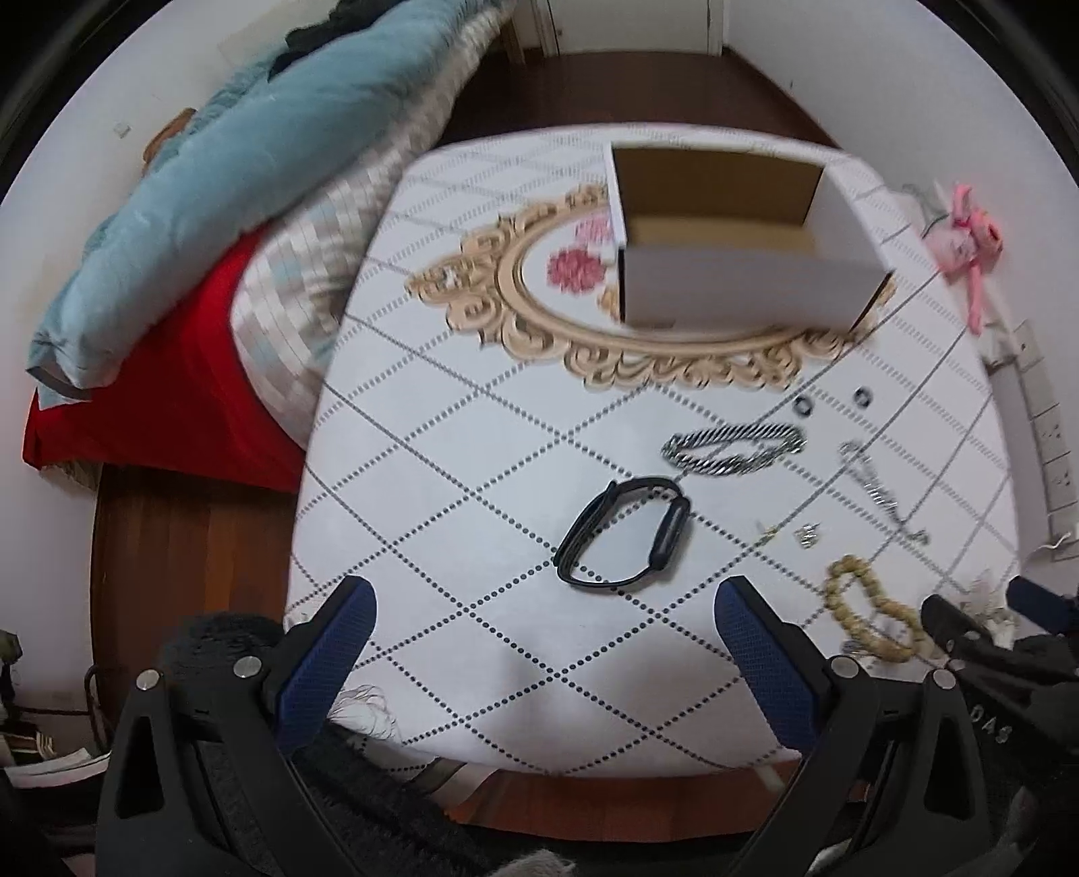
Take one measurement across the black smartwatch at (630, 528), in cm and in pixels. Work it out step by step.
True span ≈ 7.2 cm
Opposite edges: (591, 588), (664, 478)
Span in the image = √((664 - 591)² + (588 - 478)²) = 132 px
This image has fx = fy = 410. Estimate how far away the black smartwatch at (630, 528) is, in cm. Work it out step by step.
Depth = focal length × true span / span in the image = 410 × 7.2 / 132 = 22.4 cm
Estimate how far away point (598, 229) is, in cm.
29.3
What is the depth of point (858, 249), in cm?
19.5
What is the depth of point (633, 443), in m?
0.236
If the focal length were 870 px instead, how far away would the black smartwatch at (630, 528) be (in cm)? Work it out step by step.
Depth = focal length × true span / span in the image = 870 × 7.2 / 132 = 47.5 cm
